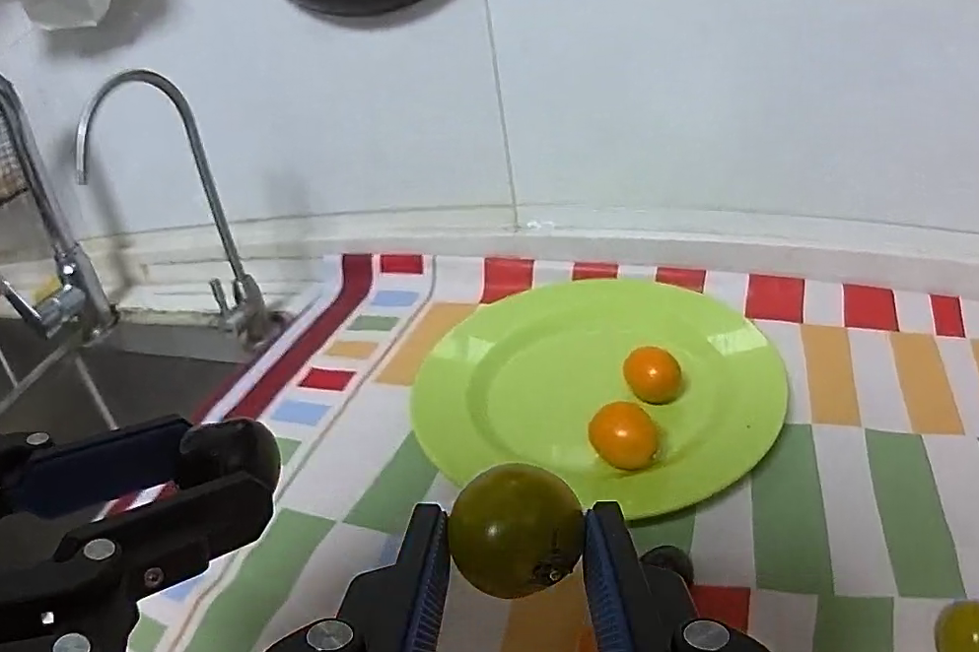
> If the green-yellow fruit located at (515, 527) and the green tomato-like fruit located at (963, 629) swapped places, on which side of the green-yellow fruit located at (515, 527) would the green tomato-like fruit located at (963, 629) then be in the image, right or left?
left
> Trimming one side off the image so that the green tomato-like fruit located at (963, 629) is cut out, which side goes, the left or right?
right
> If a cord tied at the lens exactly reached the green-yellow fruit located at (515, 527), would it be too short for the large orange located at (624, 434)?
yes
